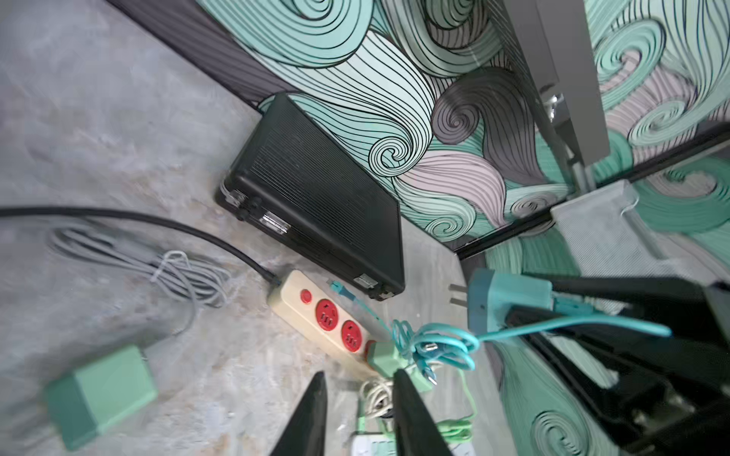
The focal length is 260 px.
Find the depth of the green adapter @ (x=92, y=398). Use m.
Looks like 0.159m.

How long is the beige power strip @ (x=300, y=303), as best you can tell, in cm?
It's about 14.6cm long.

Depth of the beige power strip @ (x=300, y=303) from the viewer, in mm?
That's 300mm.

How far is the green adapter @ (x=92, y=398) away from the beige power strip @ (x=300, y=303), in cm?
Somewhere around 17.2cm.

